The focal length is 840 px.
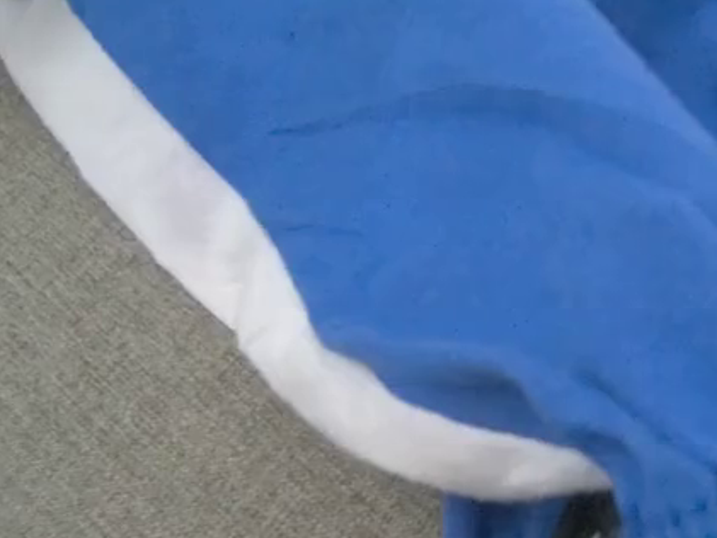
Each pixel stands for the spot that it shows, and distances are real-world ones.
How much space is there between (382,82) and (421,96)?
1.3cm

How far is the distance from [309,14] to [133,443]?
9.1 cm

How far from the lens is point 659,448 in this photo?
0.08 metres

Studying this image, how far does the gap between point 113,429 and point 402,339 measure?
7.9 centimetres

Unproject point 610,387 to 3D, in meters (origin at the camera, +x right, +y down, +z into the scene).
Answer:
(0.026, 0.013, 0.088)

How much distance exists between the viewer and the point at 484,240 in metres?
0.12

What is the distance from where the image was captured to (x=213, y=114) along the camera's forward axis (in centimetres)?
19.8

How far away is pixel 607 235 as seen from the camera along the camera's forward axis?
0.11 metres

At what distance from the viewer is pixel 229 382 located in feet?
0.59

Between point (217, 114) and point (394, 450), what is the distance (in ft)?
0.33

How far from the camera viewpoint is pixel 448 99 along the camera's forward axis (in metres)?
0.15

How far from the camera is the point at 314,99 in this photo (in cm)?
17.8

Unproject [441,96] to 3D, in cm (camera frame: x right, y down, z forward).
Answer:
(1.4, -2.9, 15.0)

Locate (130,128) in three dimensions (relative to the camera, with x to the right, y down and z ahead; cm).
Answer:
(-4.7, -2.9, 21.1)

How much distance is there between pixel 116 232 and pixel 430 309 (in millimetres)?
100

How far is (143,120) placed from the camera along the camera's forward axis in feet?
0.69

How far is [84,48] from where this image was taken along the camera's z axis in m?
0.23

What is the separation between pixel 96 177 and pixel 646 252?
143mm
